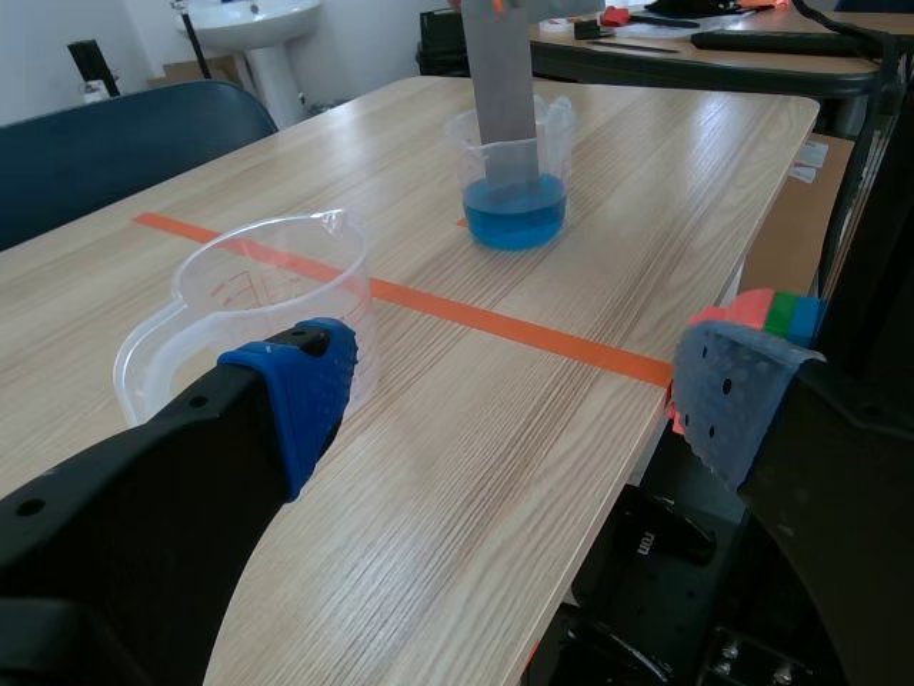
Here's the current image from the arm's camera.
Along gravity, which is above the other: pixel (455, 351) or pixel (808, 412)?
Pixel (808, 412) is higher.
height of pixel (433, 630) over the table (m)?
Its height is 0.000m.
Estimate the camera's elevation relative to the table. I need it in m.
It's 0.207m up.
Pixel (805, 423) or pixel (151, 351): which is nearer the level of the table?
Pixel (151, 351) is lower.
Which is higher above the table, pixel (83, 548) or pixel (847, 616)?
It's pixel (83, 548).
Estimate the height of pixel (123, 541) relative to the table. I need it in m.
It's 0.150m up.
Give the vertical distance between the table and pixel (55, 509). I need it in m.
It's 0.158m up.
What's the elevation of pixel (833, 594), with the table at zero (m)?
It's 0.123m up.
